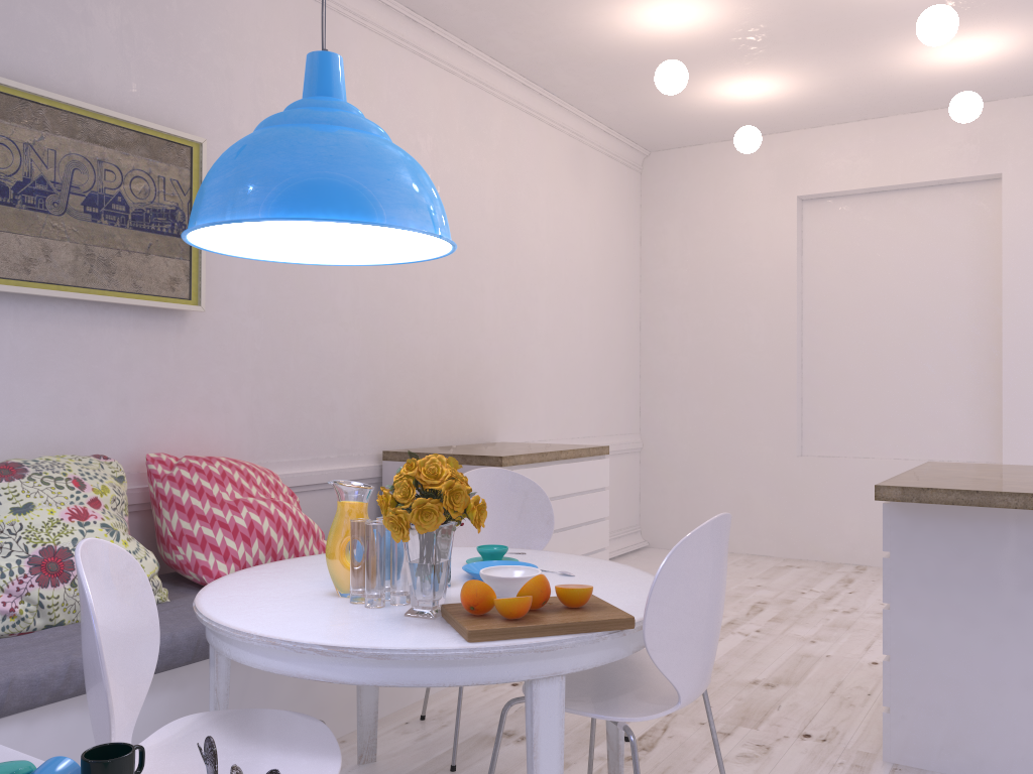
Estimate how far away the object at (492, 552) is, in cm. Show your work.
Edge pixels: (477, 549), (508, 548)
True span: about 8.6 cm
Span in pixels = sqrt((508 - 477)^2 + (549 - 548)^2) = 31 px
Focal length: about 890 px
Depth = focal length * true span / span in pixels = 890 * 8.6 / 31 = 246.9 cm
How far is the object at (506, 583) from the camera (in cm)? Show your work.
Edge pixels: (480, 576), (540, 572)
True span: about 14.2 cm
Span in pixels = sqrt((540 - 480)^2 + (576 - 572)^2) = 60 px
Depth = focal length * true span / span in pixels = 890 * 14.2 / 60 = 210.6 cm
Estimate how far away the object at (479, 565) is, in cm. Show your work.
Edge pixels: (464, 571), (537, 566)
True span: about 18.8 cm
Span in pixels = sqrt((537 - 464)^2 + (571 - 566)^2) = 73 px
Depth = focal length * true span / span in pixels = 890 * 18.8 / 73 = 229.2 cm
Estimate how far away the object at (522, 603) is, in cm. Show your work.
Edge pixels: (461, 602), (592, 589)
True span: about 26.8 cm
Span in pixels = sqrt((592 - 461)^2 + (602 - 589)^2) = 132 px
Depth = focal length * true span / span in pixels = 890 * 26.8 / 132 = 180.7 cm
